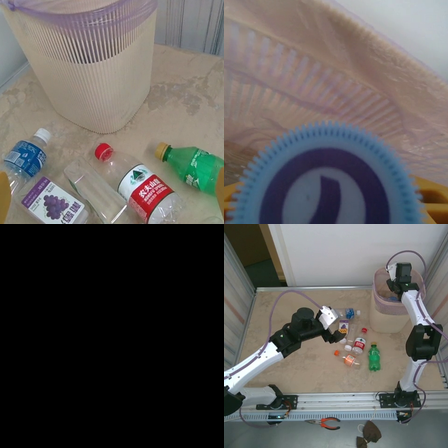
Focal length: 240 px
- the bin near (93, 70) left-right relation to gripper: left
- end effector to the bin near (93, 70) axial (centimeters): 27.0
